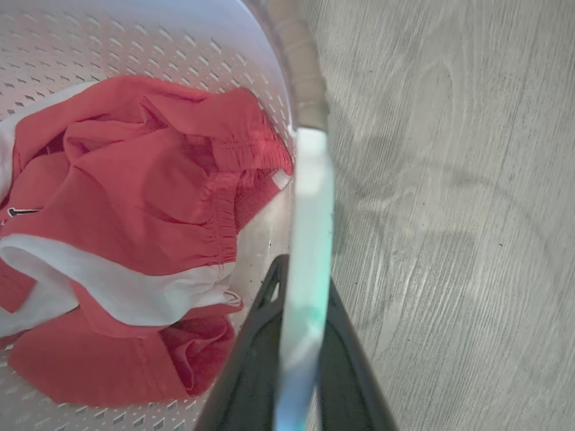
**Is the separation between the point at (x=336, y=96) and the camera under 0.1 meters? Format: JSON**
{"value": false}

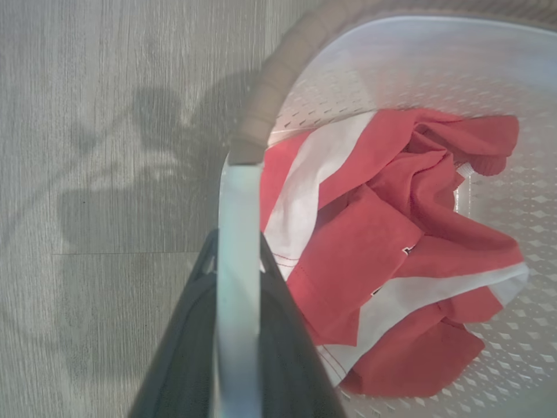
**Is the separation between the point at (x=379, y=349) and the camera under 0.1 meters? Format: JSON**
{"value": false}

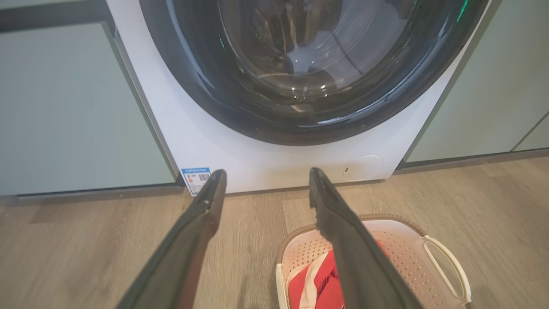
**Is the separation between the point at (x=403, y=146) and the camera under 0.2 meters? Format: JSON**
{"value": false}

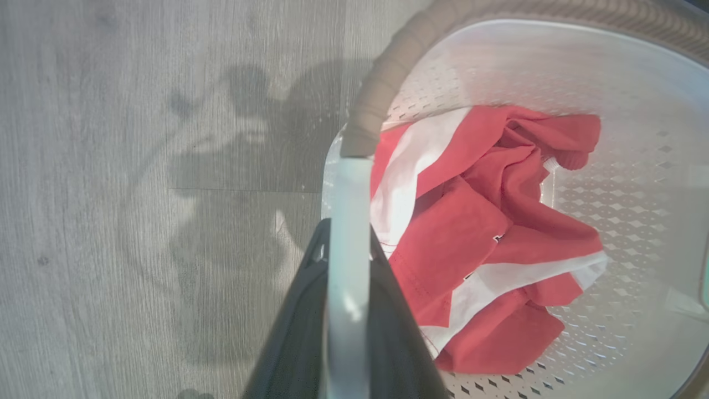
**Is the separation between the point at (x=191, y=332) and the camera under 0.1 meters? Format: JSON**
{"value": false}

